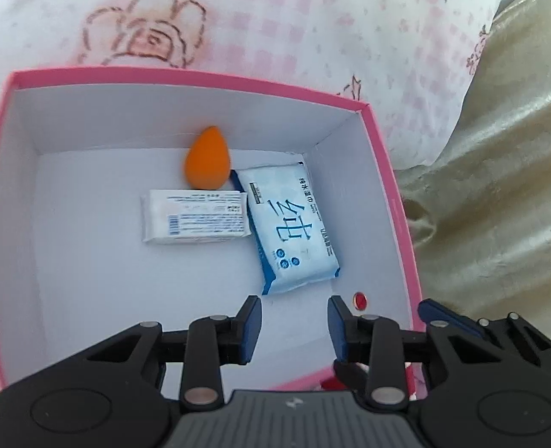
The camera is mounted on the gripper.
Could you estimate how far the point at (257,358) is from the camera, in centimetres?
Approx. 26.8 centimetres

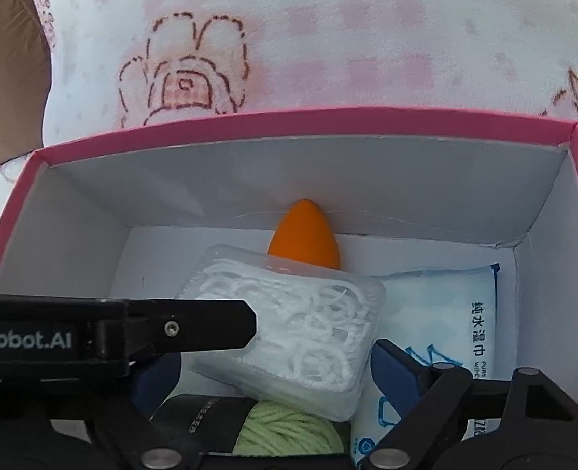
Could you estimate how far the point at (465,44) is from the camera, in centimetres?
Approx. 14.6 centimetres

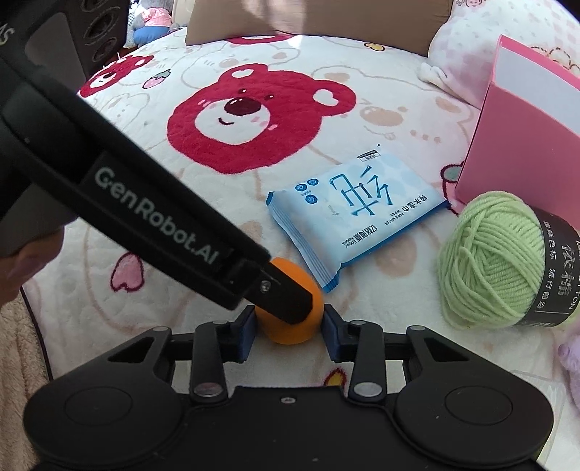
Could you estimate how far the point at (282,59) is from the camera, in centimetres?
Approx. 36.5 centimetres

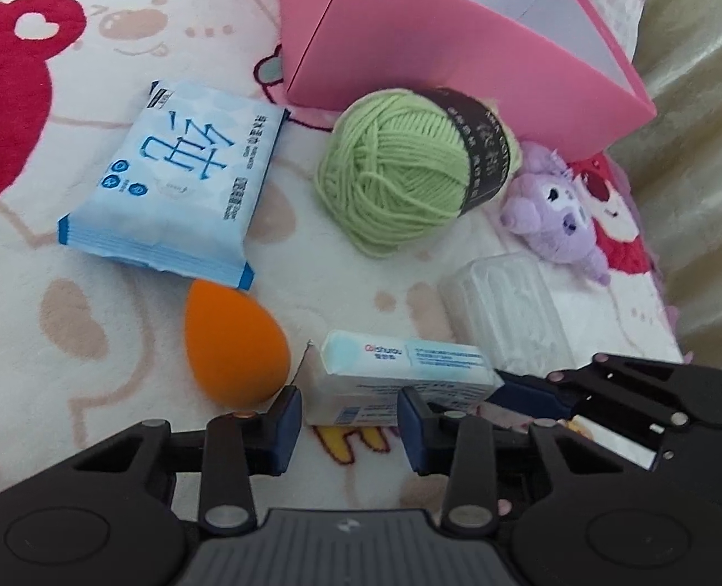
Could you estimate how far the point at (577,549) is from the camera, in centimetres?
Approx. 4.8 centimetres

